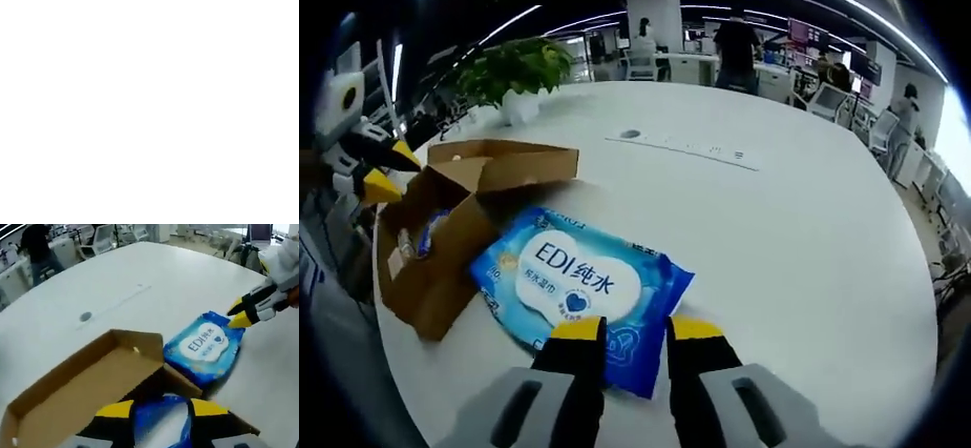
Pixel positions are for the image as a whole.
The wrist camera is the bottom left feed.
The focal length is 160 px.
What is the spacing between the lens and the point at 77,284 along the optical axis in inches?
23.85

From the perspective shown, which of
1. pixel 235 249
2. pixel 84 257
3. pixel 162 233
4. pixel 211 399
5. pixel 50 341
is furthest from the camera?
pixel 162 233

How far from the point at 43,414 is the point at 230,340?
0.379 m

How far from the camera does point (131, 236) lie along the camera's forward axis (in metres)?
2.690

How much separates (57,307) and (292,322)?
807 mm

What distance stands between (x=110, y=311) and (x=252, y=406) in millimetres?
417

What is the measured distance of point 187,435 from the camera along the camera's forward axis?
0.160 metres

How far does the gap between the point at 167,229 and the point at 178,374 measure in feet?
14.547

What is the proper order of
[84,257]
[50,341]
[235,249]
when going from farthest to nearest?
[84,257]
[235,249]
[50,341]

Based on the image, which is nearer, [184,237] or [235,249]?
[235,249]

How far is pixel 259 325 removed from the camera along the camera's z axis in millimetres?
341

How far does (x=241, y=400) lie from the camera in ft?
0.737

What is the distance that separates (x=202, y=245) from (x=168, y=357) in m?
4.060

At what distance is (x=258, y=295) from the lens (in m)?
0.238

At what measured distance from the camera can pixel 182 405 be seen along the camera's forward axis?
0.650ft

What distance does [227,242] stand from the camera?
6.066 feet

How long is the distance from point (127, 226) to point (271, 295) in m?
3.864

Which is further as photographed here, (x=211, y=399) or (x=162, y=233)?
(x=162, y=233)

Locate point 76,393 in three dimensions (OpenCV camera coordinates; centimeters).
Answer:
(-12.1, 9.3, 22.5)

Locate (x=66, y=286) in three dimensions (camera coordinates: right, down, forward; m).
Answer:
(-0.381, -0.221, 0.613)

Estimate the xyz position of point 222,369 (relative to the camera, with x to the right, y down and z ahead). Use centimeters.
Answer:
(12.2, 5.8, 24.0)

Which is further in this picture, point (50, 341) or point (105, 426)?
point (50, 341)

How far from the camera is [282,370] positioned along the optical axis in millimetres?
242
